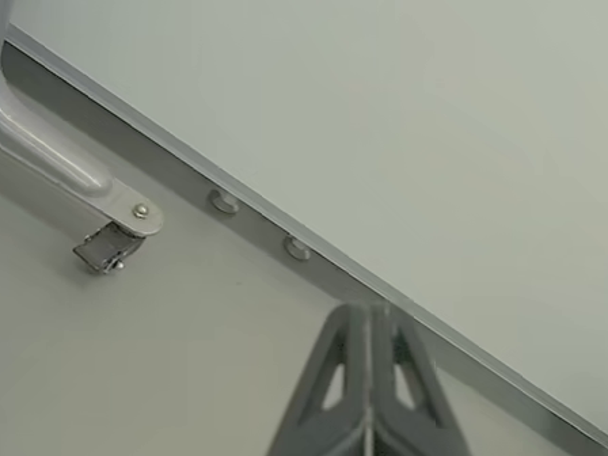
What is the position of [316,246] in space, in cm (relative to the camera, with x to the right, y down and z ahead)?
(1.9, 2.1, 77.3)

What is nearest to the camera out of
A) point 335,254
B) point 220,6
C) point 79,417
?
point 79,417

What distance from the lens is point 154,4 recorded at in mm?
648

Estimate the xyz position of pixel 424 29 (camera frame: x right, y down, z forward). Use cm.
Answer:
(11.1, -17.9, 60.5)

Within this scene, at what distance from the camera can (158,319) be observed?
0.67 m

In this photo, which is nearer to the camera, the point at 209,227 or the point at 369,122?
the point at 369,122

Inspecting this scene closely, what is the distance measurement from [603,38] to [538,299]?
30.6 centimetres

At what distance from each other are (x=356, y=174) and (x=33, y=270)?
33.2 cm

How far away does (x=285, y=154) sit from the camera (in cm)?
71.2

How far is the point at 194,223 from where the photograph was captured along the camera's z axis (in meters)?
0.78

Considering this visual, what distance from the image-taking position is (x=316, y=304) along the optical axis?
2.664 feet

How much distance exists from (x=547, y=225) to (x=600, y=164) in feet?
0.28

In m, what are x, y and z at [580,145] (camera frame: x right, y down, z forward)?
(0.271, -0.081, 0.634)

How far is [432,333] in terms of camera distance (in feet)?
2.73

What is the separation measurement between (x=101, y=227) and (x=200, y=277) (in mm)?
120

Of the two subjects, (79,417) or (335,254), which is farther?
(335,254)

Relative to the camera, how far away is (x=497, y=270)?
741 millimetres

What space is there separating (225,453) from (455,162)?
1.201ft

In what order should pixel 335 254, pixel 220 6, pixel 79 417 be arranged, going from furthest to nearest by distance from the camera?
1. pixel 335 254
2. pixel 220 6
3. pixel 79 417

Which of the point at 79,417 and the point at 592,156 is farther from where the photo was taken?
the point at 592,156

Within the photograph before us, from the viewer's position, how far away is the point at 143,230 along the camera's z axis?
631 mm

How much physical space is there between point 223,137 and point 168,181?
0.396ft

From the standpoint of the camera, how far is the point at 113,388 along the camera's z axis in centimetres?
59.1
